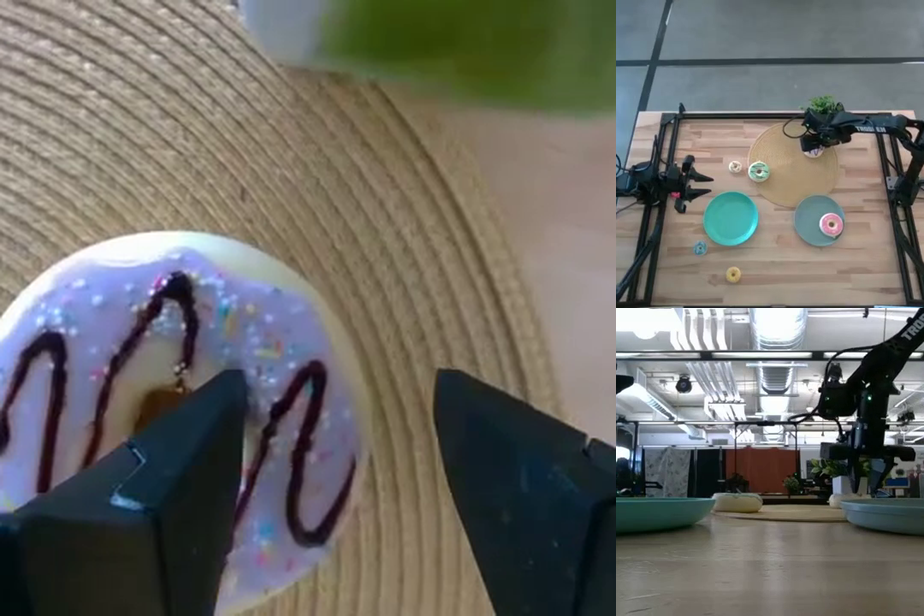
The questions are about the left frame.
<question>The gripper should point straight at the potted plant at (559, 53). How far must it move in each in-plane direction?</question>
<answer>right 5.1 cm; up 6.6 cm</answer>
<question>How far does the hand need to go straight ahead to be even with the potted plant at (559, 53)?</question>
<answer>4.9 cm</answer>
